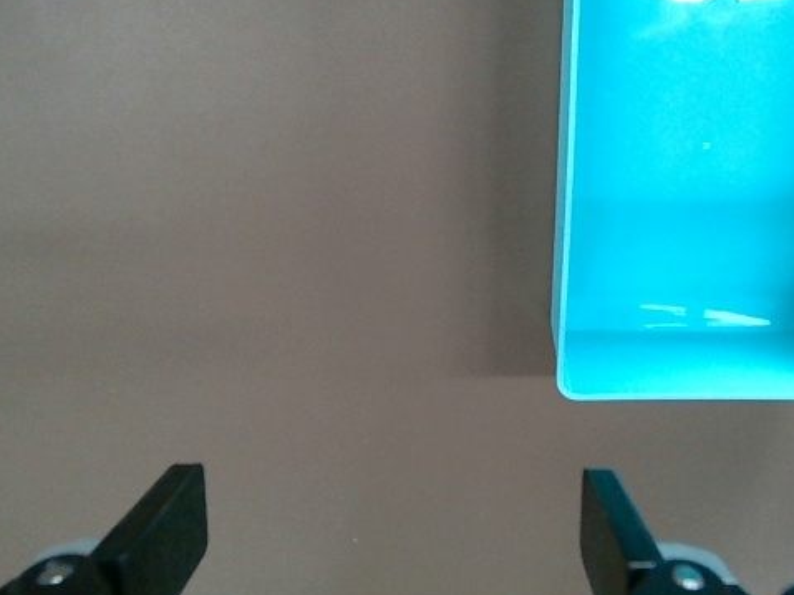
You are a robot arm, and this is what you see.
[request] Aligning with the turquoise bin located at (766, 27). Lateral correction? Vertical correction? (Unit: m) Just the number. Use signs: + is right and down.
[reply] [+0.250, -0.186]
[request] Is the gripper going to be short of the turquoise bin located at (766, 27) even after moving 0.8 m in the direction it points? Answer yes or no.
[reply] no
